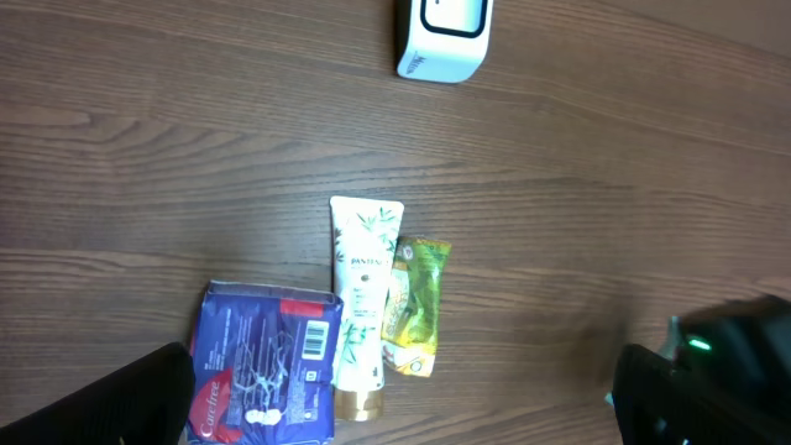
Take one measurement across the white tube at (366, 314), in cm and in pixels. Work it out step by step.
Real span: about 21.3 cm
Opposite edges: (366, 199), (366, 419)
Apparent span = 419 - 199 = 220 px
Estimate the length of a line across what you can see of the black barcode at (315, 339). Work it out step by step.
Real span: about 3.3 cm
Opposite edges: (312, 359), (318, 321)
Apparent span = sqrt((318 - 312)^2 + (359 - 321)^2) = 38 px
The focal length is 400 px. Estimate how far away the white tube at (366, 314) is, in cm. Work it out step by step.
Distance from the camera = focal length * real span / apparent span = 400 * 21.3 / 220 = 38.7 cm
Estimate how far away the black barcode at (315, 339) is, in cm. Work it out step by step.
Distance from the camera = focal length * real span / apparent span = 400 * 3.3 / 38 = 34.7 cm
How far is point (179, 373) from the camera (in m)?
0.090
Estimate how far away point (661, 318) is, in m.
0.545
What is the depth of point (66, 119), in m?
0.353
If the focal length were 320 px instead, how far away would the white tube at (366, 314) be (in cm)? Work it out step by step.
Distance from the camera = focal length * real span / apparent span = 320 * 21.3 / 220 = 31.0 cm
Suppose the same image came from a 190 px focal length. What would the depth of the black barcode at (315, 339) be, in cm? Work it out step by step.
Distance from the camera = focal length * real span / apparent span = 190 * 3.3 / 38 = 16.5 cm
